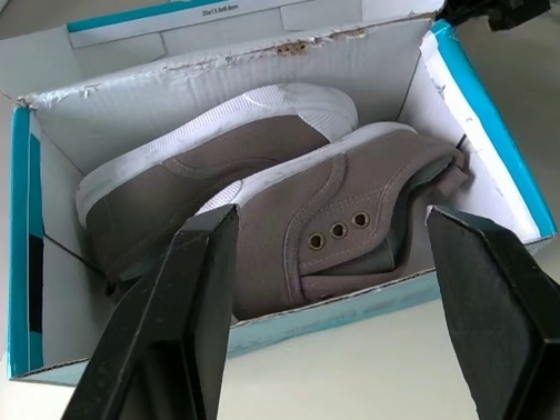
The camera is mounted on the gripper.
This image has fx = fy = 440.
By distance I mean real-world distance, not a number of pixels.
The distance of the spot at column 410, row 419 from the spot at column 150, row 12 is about 26.8 cm.
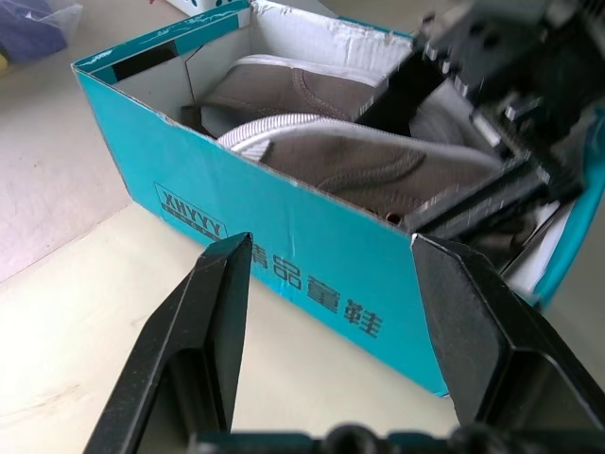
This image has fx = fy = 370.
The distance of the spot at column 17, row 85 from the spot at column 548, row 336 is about 41.3 cm.
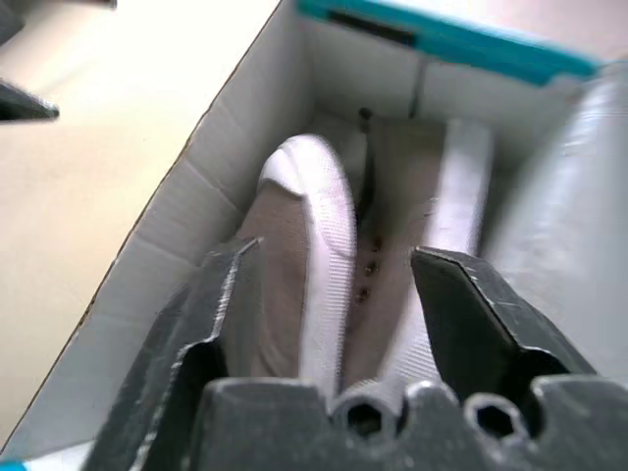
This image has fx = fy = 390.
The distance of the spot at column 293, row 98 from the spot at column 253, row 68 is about 4.2 cm.
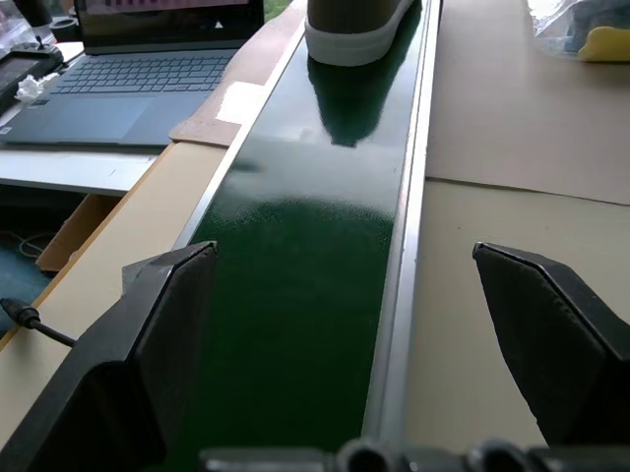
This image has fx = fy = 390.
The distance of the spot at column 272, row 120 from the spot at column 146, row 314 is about 15.9 cm.
